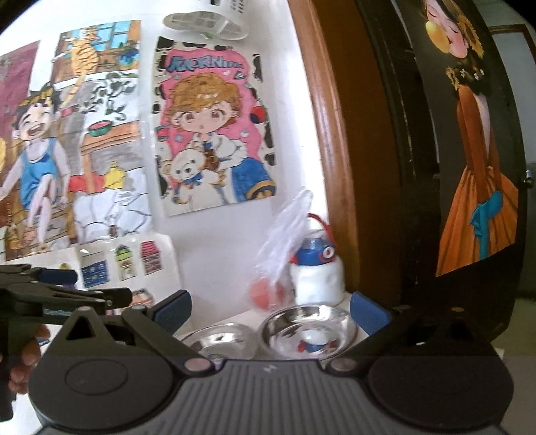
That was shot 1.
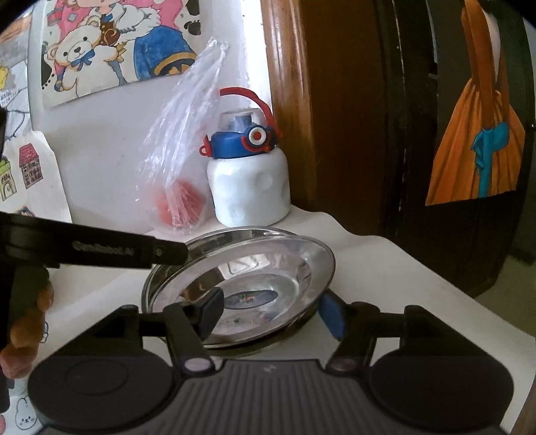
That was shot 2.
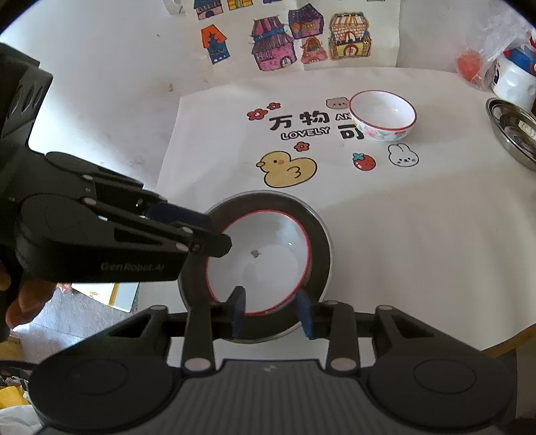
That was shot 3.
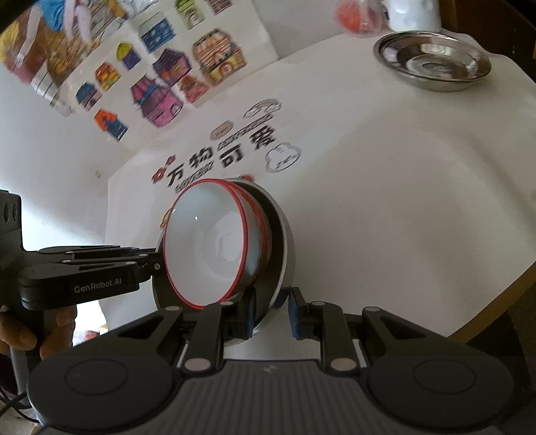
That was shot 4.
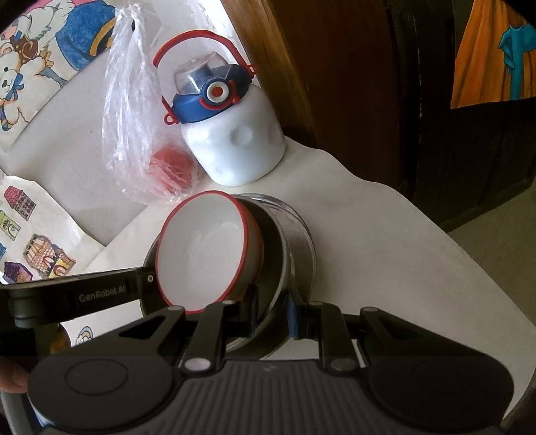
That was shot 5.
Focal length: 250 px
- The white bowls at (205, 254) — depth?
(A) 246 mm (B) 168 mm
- (B)
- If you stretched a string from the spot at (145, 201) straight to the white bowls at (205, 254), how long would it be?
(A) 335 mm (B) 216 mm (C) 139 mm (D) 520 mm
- (B)
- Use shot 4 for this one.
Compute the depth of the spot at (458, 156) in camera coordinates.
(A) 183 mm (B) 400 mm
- (A)
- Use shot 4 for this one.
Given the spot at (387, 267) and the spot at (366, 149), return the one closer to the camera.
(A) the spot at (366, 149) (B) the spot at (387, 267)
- (B)
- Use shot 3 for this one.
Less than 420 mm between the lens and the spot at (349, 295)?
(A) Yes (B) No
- (A)
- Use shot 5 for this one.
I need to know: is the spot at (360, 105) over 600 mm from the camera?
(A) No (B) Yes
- (A)
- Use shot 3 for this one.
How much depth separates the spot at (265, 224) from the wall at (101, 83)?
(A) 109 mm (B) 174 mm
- (B)
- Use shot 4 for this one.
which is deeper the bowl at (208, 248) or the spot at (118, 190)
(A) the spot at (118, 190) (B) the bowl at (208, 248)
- (A)
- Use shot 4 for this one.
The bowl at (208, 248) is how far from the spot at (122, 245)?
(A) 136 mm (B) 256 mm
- (B)
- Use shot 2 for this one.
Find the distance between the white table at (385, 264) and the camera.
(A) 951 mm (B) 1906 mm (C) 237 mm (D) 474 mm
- (C)
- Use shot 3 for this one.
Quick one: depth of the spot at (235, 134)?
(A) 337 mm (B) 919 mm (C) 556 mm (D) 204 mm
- (A)
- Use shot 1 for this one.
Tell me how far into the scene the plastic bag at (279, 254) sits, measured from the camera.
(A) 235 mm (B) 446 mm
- (B)
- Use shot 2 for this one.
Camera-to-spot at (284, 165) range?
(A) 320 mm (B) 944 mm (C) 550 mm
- (A)
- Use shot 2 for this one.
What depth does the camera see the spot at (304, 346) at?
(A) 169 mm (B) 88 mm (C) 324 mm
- (A)
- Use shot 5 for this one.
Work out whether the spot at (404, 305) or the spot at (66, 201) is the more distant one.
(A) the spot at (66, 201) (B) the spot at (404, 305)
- (A)
